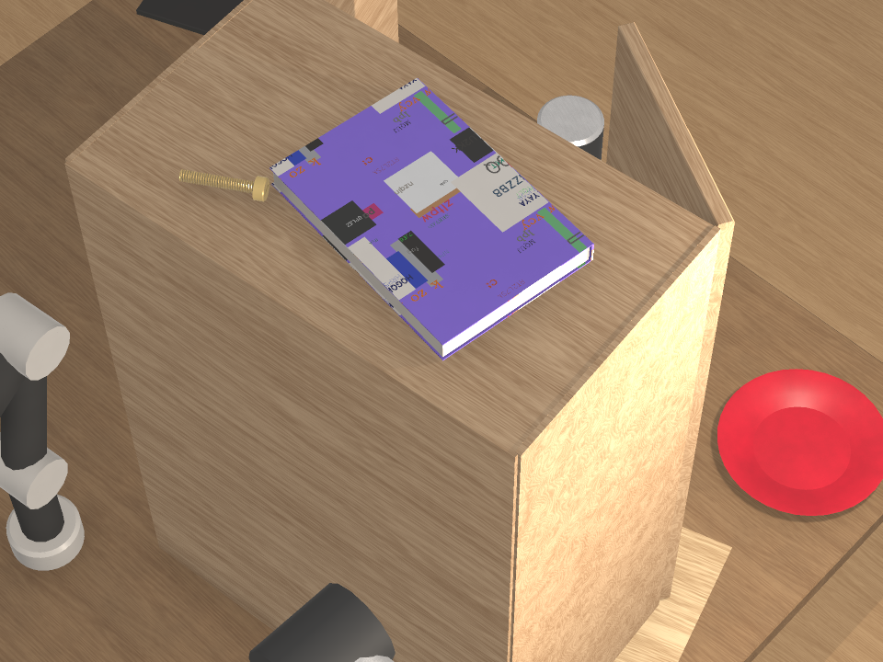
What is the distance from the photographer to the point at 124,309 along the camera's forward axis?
176.1cm

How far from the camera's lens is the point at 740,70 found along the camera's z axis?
3332 mm

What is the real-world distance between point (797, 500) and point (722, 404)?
14.2 centimetres

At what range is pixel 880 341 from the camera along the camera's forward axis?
9.958ft

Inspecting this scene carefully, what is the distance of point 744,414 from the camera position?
7.265 feet

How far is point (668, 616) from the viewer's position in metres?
2.093

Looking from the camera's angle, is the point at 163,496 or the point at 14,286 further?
the point at 14,286

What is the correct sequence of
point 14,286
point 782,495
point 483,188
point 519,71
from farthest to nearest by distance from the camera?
point 519,71
point 14,286
point 782,495
point 483,188

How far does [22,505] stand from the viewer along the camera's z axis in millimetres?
2048

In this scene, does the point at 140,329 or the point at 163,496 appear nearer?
the point at 140,329

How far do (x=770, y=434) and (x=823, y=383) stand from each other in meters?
0.083

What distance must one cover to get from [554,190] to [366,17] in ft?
1.477

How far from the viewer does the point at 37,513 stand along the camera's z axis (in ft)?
6.765

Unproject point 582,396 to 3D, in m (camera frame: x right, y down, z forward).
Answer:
(0.102, 0.048, 1.527)

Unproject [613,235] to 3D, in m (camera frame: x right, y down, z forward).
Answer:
(0.130, -0.072, 1.590)

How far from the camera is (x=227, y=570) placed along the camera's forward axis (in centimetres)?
205.3

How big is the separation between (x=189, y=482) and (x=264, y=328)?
385mm
